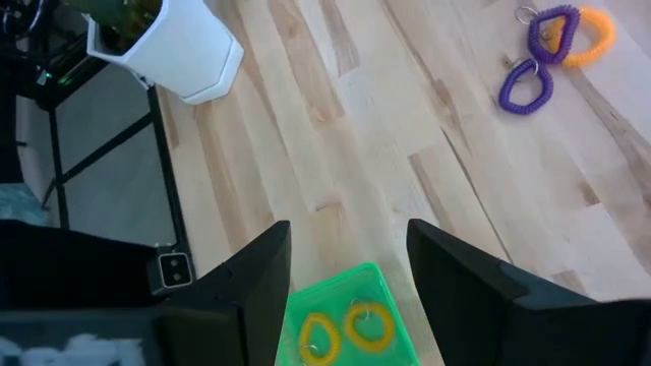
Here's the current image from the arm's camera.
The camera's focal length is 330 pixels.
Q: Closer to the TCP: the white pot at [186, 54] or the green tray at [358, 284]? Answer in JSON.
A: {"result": "green tray"}
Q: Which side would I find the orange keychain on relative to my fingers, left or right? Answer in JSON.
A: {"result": "right"}
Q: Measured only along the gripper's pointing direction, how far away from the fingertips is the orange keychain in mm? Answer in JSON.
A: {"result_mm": 242}
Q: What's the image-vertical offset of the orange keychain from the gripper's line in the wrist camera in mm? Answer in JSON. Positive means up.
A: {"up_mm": 93}
